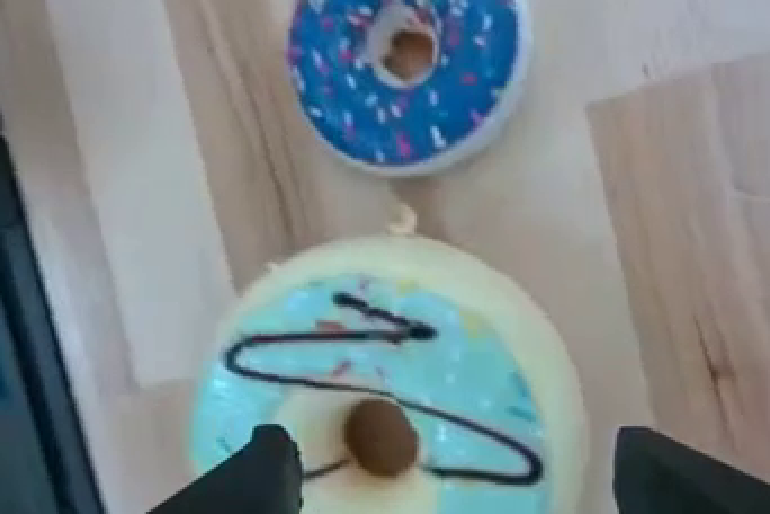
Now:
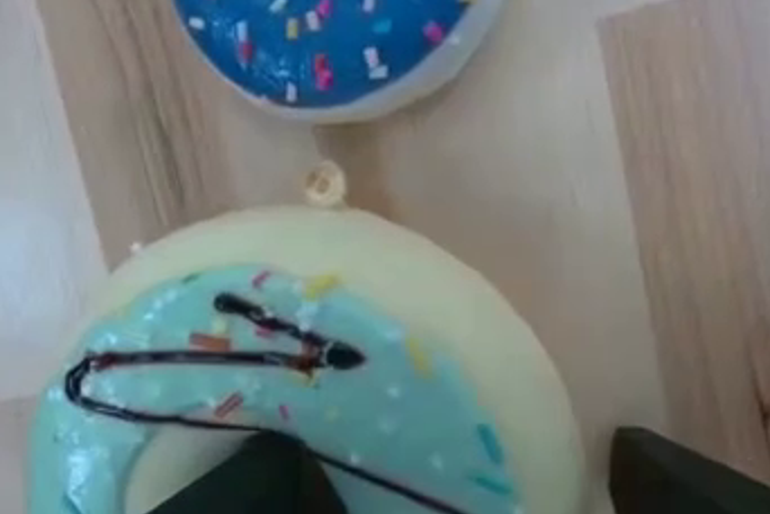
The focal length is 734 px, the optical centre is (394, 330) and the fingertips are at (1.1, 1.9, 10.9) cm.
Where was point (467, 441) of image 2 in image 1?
[504, 385]
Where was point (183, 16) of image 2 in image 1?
[306, 108]
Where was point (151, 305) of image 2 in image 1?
[288, 302]
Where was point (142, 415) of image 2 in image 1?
[279, 378]
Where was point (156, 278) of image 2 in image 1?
[291, 283]
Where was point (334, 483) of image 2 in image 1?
[412, 421]
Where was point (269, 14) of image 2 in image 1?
[365, 106]
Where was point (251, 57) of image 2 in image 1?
[353, 135]
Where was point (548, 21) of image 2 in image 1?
[551, 106]
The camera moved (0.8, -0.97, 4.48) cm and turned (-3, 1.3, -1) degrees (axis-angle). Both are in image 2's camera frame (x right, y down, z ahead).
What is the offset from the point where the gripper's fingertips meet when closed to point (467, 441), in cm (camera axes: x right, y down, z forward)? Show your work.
In image 1: (504, 385)
Lens distortion: small
With the camera's turn undone = (504, 385) rotated by (3, -1.3, 1) degrees = (486, 348)
Shift in y = 348 − 441 = -93 px
Pixels from centre = 348 − 330 = 18 px
Depth = (focal length × move down − pixels from centre × move ahead) / shift = (734 × (-0.97) − 18 × 4.48) / (-93) = (-711.98 − 80.64) / (-93) = -792.62 / (-93) = 8.5 cm
Right of the camera = (x − centre x) × depth / focal length = (467 − 394) × 8.5 / 734 = 0.8 cm
Down from the camera = (y − centre y) × depth / focal length = (441 − 330) × 8.5 / 734 = 1.3 cm
From the fingertips = (right, down, depth) − fingertips = (0.8, 1.3, 8.5) − (1.1, 1.9, 10.9) = (-0.3, -0.6, -2.4) cm
Is that point where the fingertips would close? maybe
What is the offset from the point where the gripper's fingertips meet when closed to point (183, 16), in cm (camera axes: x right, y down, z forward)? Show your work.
In image 1: (306, 108)
Lens distortion: small
With the camera's turn undone = (306, 108) rotated by (3, -1.3, 1) degrees = (292, 63)
Shift in x = 292 − 183 = 109 px
Pixels from centre = 292 − 394 = -102 px
Depth = (focal length × move right − pixels from centre × move ahead) / shift = (734 × 0.8 − (-102) × 4.48) / 109 = (587.2 − (-456.96)) / 109 = 1044.16 / 109 = 9.6 cm
Right of the camera = (x − centre x) × depth / focal length = (183 − 394) × 9.6 / 734 = -2.8 cm
Down from the camera = (y − centre y) × depth / focal length = (16 − 330) × 9.6 / 734 = -4.1 cm
From the fingertips = (right, down, depth) − fingertips = (-2.8, -4.1, 9.6) − (1.1, 1.9, 10.9) = (-3.9, -6.0, -1.3) cm
Is that point where the fingertips would close? no
